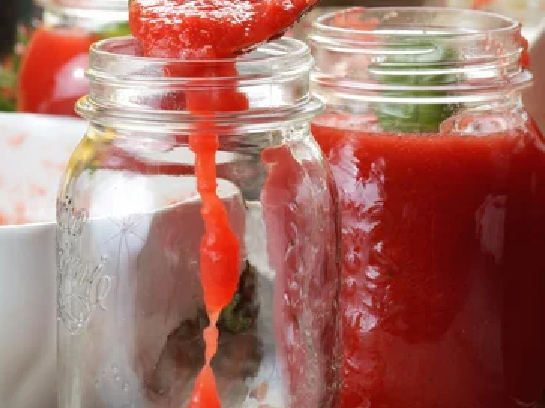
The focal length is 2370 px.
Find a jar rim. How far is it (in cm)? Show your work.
Pixel: (177, 66)
Opposite edges: (90, 63), (310, 60)
Size in pixels = √((310 - 90)² + (63 - 60)²) = 220 px
Actual size ≈ 6.0 cm
Depth = focal length · actual size / size in pixels = 2370 · 6.0 / 220 = 64.6 cm
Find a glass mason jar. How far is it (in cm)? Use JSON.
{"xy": [165, 285], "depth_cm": 66.3}
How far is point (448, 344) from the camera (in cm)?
68.2
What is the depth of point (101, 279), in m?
0.668
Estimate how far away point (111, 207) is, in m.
0.668
